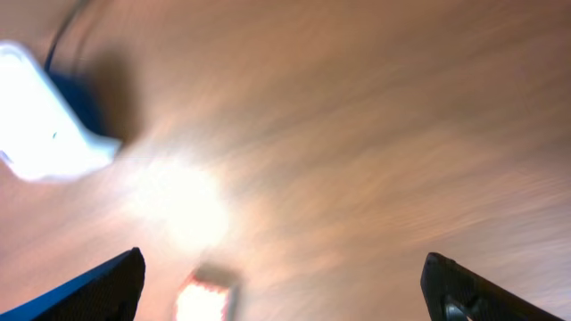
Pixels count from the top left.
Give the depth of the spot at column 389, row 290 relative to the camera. approximately 29.0 centimeters
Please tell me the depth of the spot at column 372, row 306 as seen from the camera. approximately 29.5 centimeters
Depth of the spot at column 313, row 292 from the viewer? approximately 30.9 centimeters
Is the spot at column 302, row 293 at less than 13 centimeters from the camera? nope
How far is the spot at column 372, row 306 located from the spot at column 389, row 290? approximately 2.5 centimeters
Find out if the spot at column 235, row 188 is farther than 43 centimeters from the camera nope
